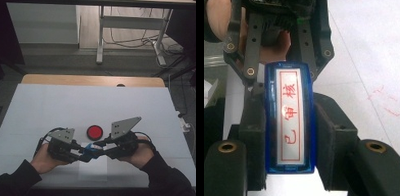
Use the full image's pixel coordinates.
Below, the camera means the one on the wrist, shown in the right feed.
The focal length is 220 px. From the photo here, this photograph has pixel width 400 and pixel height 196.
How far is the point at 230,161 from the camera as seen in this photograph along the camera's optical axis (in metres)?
0.062

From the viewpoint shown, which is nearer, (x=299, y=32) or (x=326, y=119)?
(x=326, y=119)

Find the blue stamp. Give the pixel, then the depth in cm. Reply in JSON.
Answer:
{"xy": [290, 117], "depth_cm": 9.2}

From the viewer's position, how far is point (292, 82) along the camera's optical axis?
96 millimetres

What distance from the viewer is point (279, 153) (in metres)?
0.089

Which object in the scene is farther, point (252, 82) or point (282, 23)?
point (282, 23)

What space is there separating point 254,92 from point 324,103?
6.1cm

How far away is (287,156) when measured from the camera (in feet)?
0.293

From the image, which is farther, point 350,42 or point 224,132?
point 350,42

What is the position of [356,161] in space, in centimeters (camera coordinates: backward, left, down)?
(-7.3, -1.7, 2.0)

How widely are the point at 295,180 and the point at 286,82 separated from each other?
0.175 metres

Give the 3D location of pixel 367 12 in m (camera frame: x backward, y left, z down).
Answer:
(-0.457, -0.126, -0.166)

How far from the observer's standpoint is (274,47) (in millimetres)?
202

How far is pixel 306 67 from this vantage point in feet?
0.338

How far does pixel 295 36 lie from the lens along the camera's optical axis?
0.559 feet

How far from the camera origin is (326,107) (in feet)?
0.305

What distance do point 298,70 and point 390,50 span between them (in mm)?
328

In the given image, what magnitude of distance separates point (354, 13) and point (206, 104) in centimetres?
82.7
